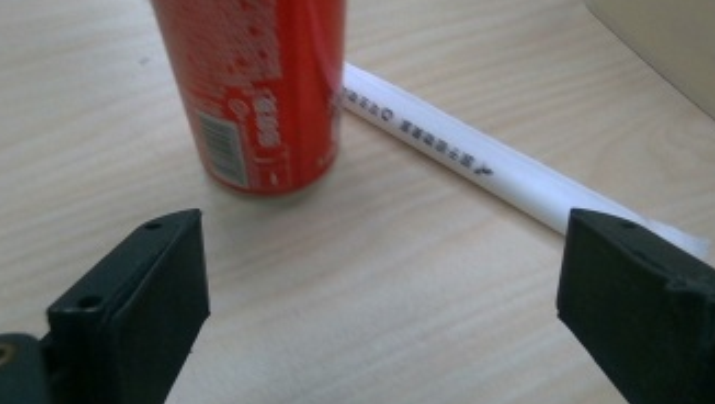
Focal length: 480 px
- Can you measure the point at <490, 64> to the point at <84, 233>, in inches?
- Best guess: 7.6 inches.
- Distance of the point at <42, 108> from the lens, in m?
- Maybe 0.201 meters.
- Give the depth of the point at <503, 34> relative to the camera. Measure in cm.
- I'd say 25.1 centimeters.
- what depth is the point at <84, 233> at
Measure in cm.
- 16.8 centimeters, roughly.
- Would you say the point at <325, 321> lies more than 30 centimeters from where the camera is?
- no
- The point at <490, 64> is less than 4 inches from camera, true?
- no
